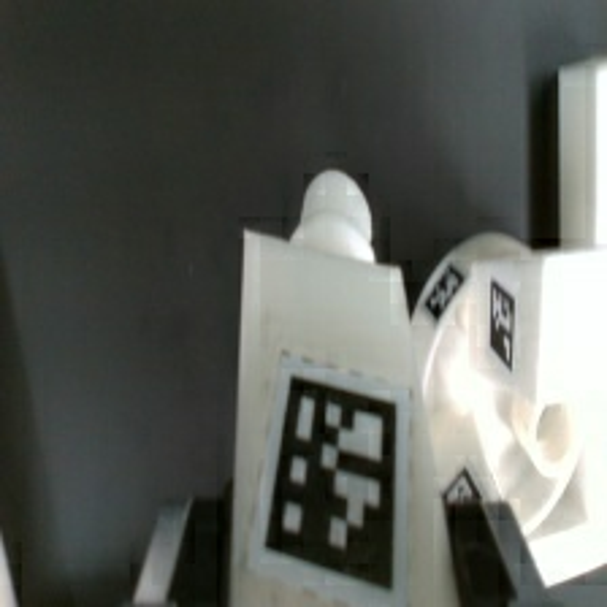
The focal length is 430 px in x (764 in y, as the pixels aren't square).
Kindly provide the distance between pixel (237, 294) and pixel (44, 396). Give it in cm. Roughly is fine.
Approximately 12 centimetres.
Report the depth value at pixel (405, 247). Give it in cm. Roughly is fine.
Approximately 25 centimetres.
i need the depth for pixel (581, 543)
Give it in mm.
Approximately 261 millimetres.
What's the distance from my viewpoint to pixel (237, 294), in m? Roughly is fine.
Approximately 0.25 metres.
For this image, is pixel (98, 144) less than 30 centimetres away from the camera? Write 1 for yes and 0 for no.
1
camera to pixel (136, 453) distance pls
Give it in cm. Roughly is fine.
Approximately 26 centimetres.
